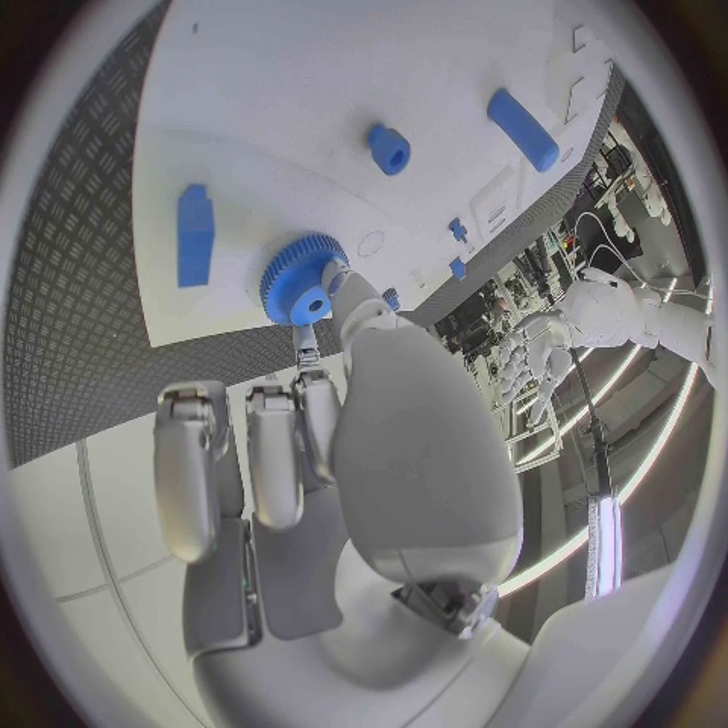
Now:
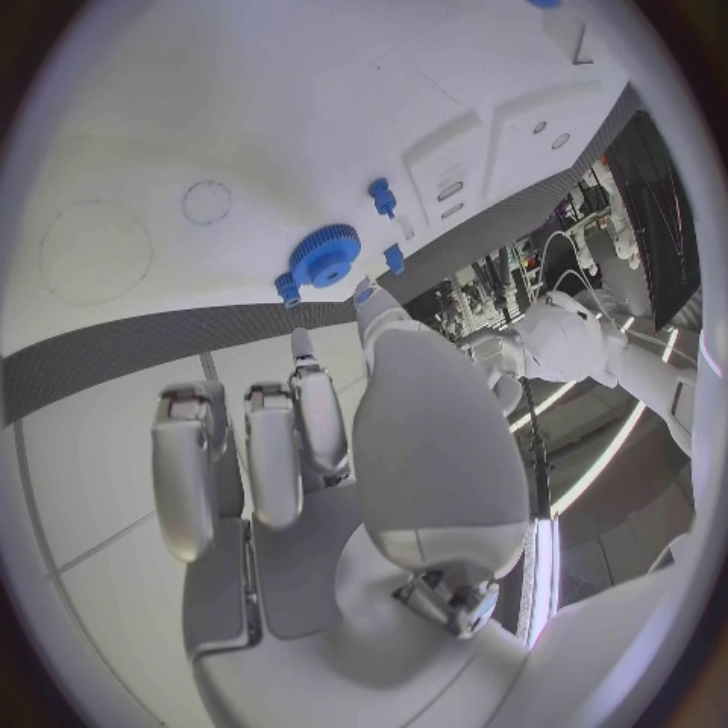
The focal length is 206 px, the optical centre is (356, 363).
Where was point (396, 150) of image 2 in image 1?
[466, 201]
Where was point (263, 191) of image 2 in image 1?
[397, 236]
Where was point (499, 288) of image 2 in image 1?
[542, 277]
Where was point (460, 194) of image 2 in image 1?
[503, 214]
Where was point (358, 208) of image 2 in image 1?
[438, 240]
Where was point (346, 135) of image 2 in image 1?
[444, 200]
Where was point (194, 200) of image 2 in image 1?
[363, 241]
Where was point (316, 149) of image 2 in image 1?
[429, 210]
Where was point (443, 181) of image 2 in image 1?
[493, 210]
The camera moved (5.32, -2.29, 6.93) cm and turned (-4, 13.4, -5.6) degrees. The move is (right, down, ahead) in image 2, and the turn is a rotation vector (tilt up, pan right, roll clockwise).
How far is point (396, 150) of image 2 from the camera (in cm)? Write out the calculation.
Match in image 1: (466, 201)
Lens distortion: too large to triangulate
Estimated depth ≈ 9.5 cm
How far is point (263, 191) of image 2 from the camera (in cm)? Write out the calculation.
Match in image 1: (397, 236)
Lens distortion: too large to triangulate
Estimated depth ≈ 8.4 cm
